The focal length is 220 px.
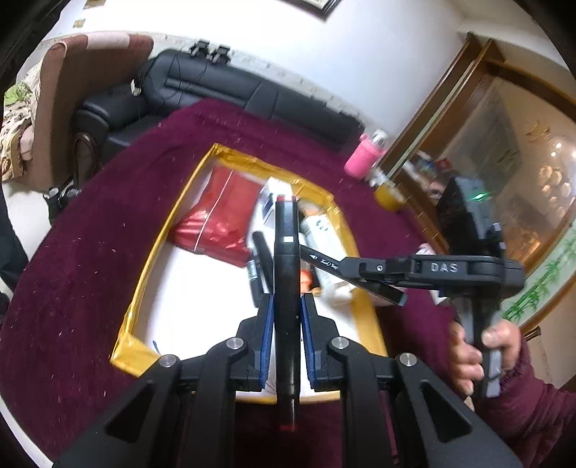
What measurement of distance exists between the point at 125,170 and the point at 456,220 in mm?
392

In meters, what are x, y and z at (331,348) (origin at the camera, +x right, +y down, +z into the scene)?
(0.016, 0.039, 0.073)

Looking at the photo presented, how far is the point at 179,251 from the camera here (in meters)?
0.200

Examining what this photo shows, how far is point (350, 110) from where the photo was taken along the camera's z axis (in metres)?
1.618

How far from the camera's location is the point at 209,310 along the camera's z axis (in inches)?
7.06

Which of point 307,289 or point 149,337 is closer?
point 149,337

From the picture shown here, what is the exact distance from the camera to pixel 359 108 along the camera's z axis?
1.608 m

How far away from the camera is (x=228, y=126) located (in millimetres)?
493

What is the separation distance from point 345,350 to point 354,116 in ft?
6.703

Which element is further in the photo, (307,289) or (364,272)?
(307,289)

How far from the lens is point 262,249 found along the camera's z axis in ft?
0.805

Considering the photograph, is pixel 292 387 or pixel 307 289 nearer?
pixel 292 387

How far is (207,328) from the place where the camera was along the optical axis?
0.548ft

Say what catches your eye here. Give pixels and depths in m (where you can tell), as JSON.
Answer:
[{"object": "maroon tabletop", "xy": [90, 230]}, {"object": "yellow-rimmed tray", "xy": [158, 248]}, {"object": "red pouch", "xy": [216, 223], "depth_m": 0.218}, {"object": "black red-capped marker", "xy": [286, 274], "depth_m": 0.111}]

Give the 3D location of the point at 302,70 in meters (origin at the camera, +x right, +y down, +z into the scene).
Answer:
(0.115, -1.342, 1.344)

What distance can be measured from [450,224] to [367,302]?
129 millimetres

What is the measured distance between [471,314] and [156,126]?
21.43 inches

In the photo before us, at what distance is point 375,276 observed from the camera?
0.611 ft
